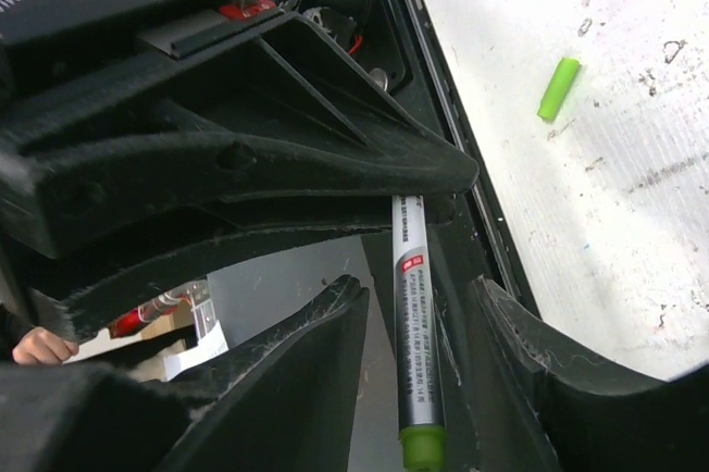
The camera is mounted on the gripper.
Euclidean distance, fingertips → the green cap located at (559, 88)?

approximately 0.221 m

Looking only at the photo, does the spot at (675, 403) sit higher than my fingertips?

no

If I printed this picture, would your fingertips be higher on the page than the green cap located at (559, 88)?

no

